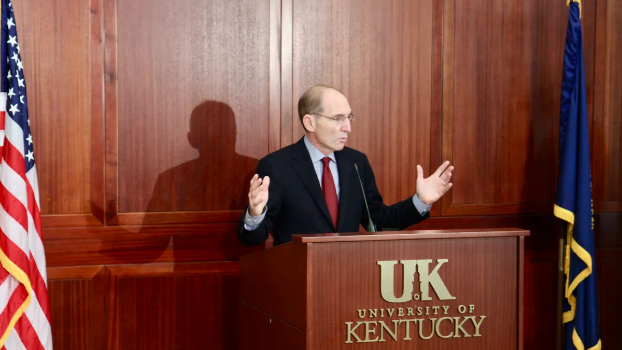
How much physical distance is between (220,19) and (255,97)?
1.69 ft

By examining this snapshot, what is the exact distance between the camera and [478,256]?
2695 mm

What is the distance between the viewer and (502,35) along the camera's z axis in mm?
4727

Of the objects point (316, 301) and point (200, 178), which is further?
point (200, 178)

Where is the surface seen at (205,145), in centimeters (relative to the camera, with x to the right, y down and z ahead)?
(-64, -18, 419)

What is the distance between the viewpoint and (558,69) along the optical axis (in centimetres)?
484

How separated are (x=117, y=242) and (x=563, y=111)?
2911 millimetres

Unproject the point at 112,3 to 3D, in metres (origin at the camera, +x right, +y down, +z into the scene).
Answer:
(-1.14, -0.98, 3.95)

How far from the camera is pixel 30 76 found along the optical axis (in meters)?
3.84

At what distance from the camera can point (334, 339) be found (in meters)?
2.55

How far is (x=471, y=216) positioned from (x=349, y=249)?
92.5 inches

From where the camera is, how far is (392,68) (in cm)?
451

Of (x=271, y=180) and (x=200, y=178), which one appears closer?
(x=271, y=180)

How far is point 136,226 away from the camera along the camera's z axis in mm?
4059

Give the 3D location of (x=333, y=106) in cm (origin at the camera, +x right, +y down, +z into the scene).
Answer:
(11, -34, 344)

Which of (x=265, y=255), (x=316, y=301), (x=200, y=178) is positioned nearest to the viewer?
(x=316, y=301)

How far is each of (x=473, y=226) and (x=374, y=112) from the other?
1.04 metres

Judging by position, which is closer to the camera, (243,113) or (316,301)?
(316,301)

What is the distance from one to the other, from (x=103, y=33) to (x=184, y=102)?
1.97 ft

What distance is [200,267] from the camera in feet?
13.8

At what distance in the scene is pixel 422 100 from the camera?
459 centimetres

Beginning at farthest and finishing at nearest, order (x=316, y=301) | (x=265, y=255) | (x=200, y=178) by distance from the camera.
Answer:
(x=200, y=178), (x=265, y=255), (x=316, y=301)

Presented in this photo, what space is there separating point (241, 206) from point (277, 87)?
0.77 m
